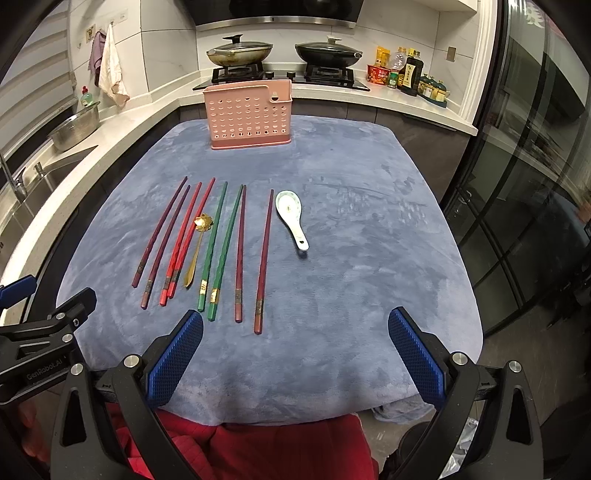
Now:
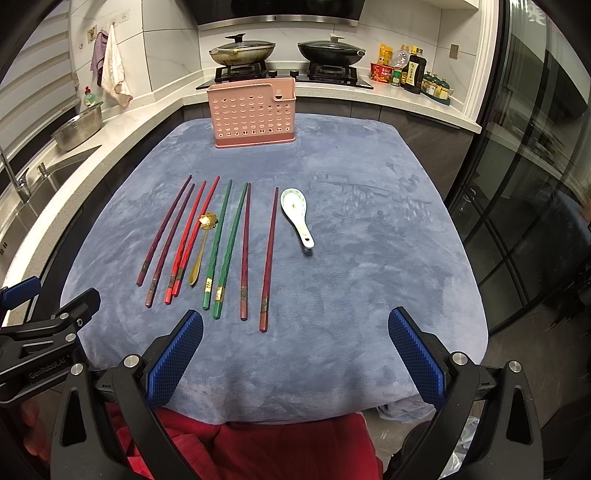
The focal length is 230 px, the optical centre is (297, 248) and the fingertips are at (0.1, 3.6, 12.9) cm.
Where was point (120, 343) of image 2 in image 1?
[116, 345]
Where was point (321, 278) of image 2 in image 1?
[316, 280]
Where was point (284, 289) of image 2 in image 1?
[279, 291]
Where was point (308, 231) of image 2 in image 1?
[302, 233]
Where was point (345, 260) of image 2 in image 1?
[339, 263]
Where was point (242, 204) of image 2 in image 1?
[237, 206]
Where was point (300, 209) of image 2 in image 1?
[295, 211]
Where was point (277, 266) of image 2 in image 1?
[272, 268]
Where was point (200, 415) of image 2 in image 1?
[196, 416]
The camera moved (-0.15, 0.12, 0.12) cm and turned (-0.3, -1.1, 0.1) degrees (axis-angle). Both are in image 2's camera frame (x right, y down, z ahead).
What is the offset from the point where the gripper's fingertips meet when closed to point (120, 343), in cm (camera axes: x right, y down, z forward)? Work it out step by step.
Same point in image 1: (116, 345)
Lens distortion: too large to triangulate
Depth ≈ 20.7 cm
Right of the camera ≈ -22.4 cm
Down from the camera ≈ 12.1 cm
From the fingertips = (right, down, depth) - fingertips = (-22.4, 12.1, 20.7) - (0.1, 3.6, 12.9) = (-22.5, 8.5, 7.8) cm
Would the fingertips close on that exact spot? no
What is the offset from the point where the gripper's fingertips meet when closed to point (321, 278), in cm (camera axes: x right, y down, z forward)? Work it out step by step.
Same point in image 1: (316, 280)
Lens distortion: small
With the camera's turn undone = (316, 280) rotated by (0.3, 1.1, -0.1) degrees = (320, 279)
Disparity in x = 320 - 321 = -1 px, too small to triangulate
Depth ≈ 27.6 cm
Right of the camera = (x - centre x) × depth / focal length = (321 - 297) × 27.6 / 230 = 2.9 cm
Down from the camera = (y - centre y) × depth / focal length = (278 - 248) × 27.6 / 230 = 3.6 cm
From the fingertips = (right, down, depth) - fingertips = (2.9, 3.6, 27.6) - (0.1, 3.6, 12.9) = (2.8, 0.0, 14.7) cm
Would the fingertips close on that exact spot? no
